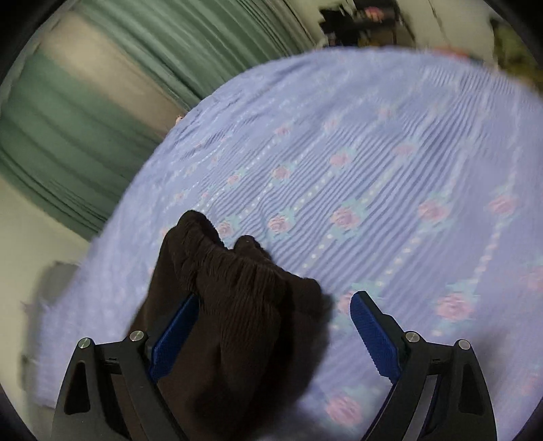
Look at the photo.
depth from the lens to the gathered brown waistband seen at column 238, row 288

The gathered brown waistband seen at column 238, row 288 has a depth from the camera of 0.112 m.

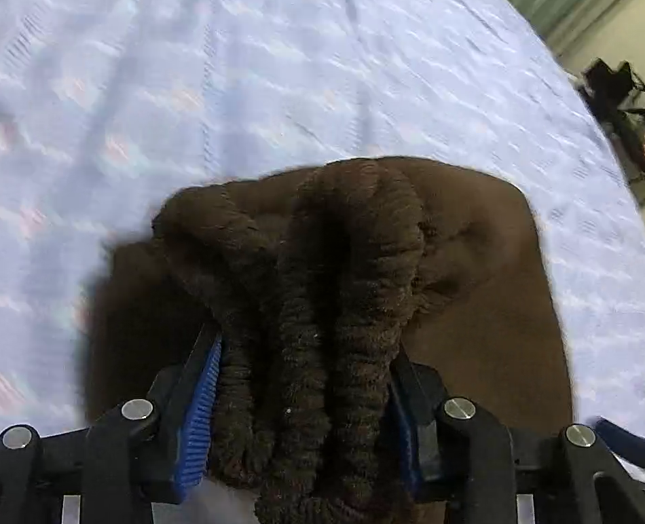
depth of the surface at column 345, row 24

The surface at column 345, row 24 has a depth from the camera of 0.411 m.

